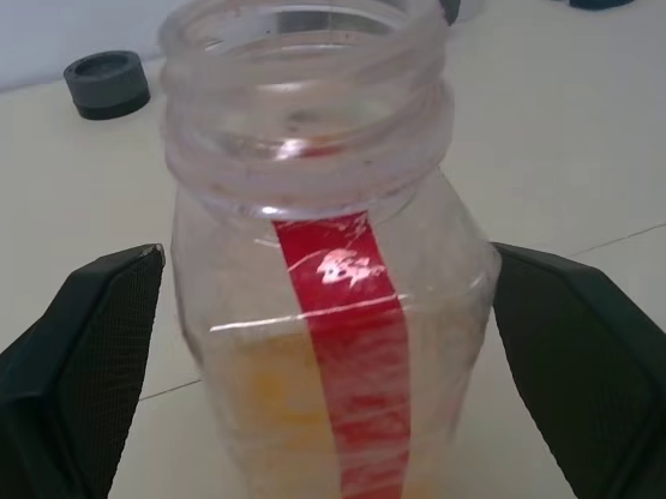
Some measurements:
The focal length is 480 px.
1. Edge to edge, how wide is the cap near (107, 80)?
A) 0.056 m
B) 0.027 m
A)
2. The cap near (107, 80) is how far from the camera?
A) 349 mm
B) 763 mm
A)
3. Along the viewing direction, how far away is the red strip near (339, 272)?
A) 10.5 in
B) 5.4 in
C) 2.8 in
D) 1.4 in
C)
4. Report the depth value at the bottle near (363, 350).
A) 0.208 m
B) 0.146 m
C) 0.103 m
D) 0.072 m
D)
